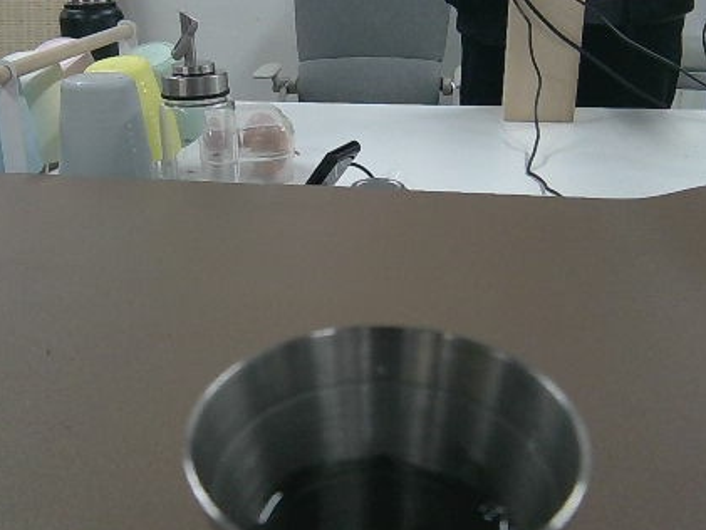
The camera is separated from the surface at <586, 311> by 36.5 centimeters.
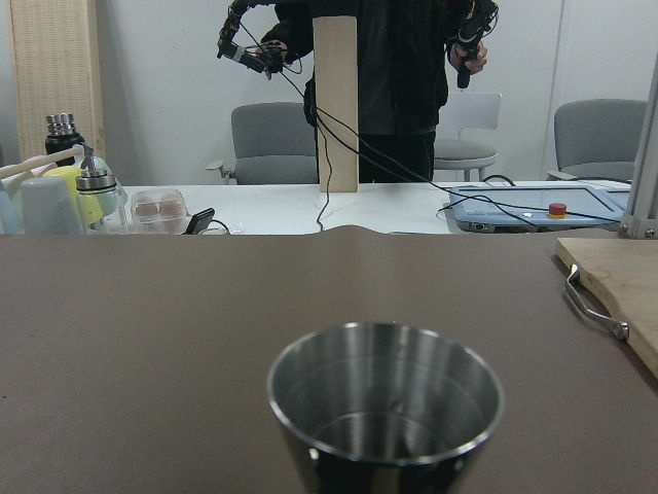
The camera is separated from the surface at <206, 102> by 240.0 centimeters.
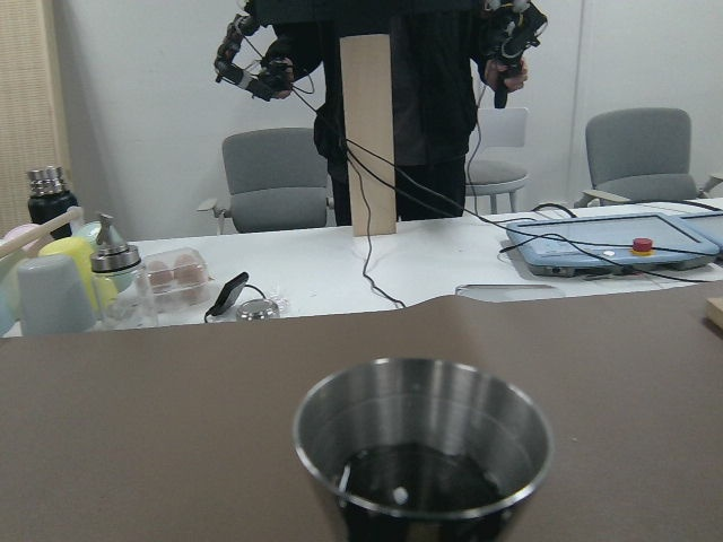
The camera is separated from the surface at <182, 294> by 83.6 centimeters.
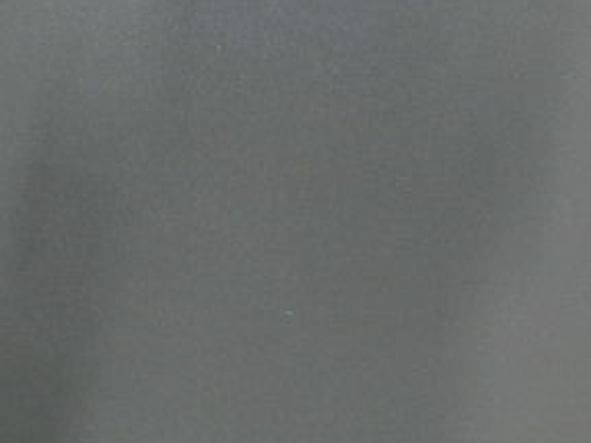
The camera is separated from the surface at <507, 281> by 31.5 centimeters.
